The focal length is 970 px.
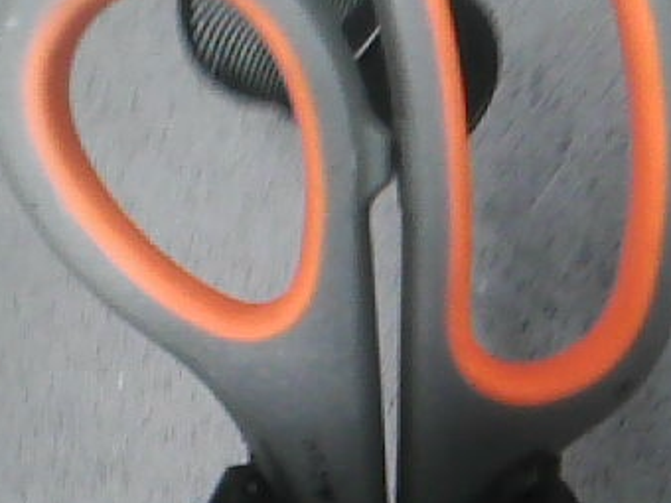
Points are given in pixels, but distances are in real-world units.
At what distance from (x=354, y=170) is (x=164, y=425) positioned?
346 mm

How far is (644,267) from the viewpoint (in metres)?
0.10

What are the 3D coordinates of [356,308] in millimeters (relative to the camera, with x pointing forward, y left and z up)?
(102, -2, -6)

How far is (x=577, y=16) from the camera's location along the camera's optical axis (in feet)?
1.22

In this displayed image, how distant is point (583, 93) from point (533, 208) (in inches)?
1.86

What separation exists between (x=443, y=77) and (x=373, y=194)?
1.4cm

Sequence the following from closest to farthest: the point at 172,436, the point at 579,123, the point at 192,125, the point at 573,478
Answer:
the point at 573,478 → the point at 579,123 → the point at 172,436 → the point at 192,125

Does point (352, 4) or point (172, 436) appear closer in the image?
point (352, 4)

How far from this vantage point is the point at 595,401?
102 mm

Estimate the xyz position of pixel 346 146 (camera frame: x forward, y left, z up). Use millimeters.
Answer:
(99, -1, 11)

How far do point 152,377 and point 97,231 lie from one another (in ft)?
1.12

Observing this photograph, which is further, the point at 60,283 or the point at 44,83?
the point at 60,283

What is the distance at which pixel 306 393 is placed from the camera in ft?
0.34

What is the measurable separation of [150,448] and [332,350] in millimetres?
342

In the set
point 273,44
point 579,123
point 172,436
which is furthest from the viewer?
point 172,436

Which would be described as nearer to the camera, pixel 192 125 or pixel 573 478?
pixel 573 478

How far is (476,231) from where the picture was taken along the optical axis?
0.38 m

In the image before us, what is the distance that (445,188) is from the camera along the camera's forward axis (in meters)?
0.10

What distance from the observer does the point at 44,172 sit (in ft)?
0.34

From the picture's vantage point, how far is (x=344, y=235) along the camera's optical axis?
0.10 m

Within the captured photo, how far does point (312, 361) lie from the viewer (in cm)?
10.3

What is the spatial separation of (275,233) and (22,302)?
141 millimetres

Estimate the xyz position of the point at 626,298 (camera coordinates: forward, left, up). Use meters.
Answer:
(0.103, -0.031, -0.005)
